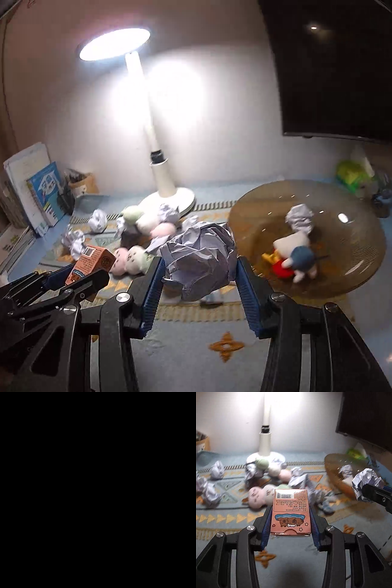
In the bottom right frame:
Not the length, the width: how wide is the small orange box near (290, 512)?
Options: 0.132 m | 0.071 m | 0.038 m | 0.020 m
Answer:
0.038 m
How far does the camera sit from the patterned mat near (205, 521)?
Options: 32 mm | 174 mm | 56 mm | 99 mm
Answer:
174 mm
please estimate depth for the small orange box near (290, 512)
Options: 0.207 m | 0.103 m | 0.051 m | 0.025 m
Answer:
0.103 m
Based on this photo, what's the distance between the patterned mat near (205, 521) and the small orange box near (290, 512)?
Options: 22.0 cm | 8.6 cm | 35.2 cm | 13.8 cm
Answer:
22.0 cm
